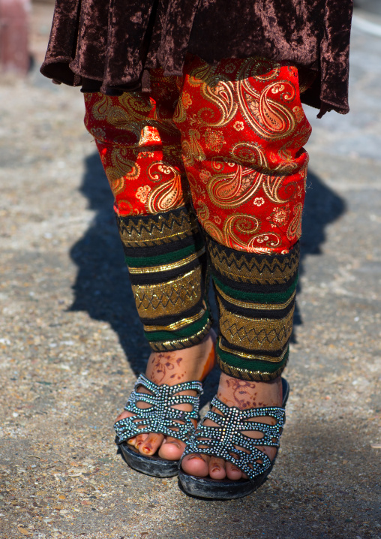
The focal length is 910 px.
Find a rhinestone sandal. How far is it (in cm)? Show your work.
Pixel: (234, 449)
Edges: (193, 495), (288, 384)
Size in the image = √((288 - 193)² + (495 - 384)²) = 146 px
True size ≈ 17.0 cm
Depth = focal length × true size / size in the image = 910 × 17.0 / 146 = 106.0 cm
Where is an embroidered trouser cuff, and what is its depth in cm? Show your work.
Pixel: (168, 277)
Edges: (156, 214), (181, 347)
Size in the image = √((181 - 156)² + (347 - 214)²) = 135 px
True size ≈ 16.4 cm
Depth = focal length × true size / size in the image = 910 × 16.4 / 135 = 110.5 cm
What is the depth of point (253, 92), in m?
0.930
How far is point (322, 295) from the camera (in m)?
1.559
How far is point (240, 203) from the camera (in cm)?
97.8
